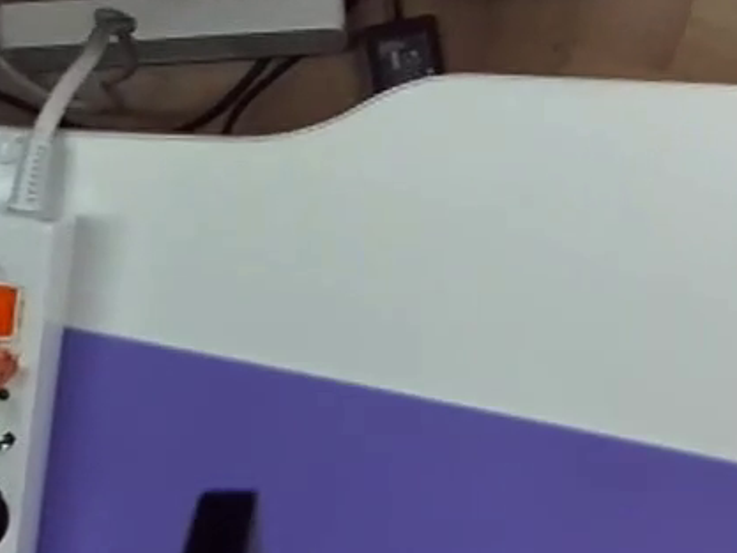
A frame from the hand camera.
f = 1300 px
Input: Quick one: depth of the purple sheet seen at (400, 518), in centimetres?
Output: 57.2 centimetres.
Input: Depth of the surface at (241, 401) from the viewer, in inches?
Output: 22.2 inches.
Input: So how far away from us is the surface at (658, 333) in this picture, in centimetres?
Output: 56.6 centimetres.
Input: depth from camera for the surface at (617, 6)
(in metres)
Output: 1.250 metres.
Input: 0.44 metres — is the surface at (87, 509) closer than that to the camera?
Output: No.
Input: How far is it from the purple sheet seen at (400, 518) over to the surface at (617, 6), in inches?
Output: 31.4 inches.
